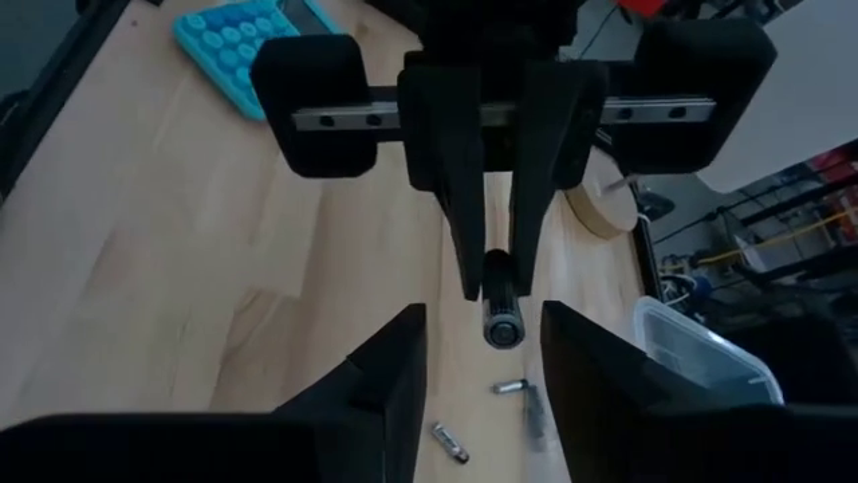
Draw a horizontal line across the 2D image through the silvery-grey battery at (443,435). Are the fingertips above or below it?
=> Above
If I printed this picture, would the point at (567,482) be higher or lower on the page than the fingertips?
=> Lower
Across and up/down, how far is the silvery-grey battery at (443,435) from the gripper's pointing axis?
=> Left 0.3 cm and down 22.8 cm
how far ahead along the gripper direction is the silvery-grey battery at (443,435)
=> Approx. 19.5 cm
